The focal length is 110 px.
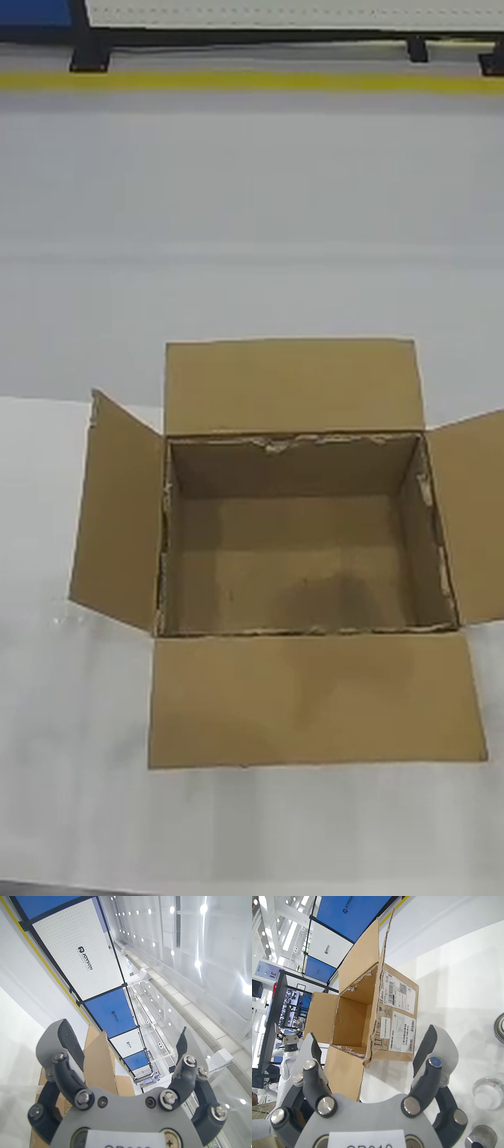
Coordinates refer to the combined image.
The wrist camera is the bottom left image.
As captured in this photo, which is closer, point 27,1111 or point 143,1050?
point 27,1111

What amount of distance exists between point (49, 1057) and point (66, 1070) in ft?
0.061

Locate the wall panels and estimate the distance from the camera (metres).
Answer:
(85,959), 1.998 metres

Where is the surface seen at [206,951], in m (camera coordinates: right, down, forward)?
(3.216, -2.841, 4.302)

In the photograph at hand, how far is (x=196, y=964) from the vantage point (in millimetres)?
4950

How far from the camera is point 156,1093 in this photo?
61 millimetres

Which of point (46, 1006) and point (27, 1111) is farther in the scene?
point (46, 1006)

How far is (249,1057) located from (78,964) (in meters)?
6.644

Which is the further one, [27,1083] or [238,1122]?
[238,1122]

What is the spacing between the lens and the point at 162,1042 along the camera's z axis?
7063mm

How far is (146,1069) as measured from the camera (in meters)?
5.449

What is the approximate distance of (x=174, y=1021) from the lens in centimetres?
720.6

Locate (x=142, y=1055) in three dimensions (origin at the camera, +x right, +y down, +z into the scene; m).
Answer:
(0.658, 1.341, 4.544)

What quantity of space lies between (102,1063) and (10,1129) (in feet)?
0.831

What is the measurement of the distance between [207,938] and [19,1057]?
6.040 m

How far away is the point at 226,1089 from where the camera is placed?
4.852m

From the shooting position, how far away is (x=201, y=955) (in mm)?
4568

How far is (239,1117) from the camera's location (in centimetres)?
420.1
